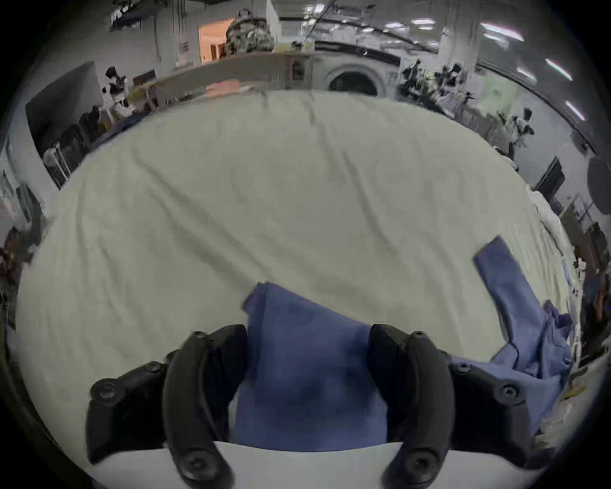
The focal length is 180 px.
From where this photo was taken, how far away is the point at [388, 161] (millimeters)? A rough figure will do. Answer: Approx. 227mm
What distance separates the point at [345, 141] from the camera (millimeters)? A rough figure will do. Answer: Approx. 248mm
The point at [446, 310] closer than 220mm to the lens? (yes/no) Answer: Yes
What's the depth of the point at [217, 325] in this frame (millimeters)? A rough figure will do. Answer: Approx. 105mm
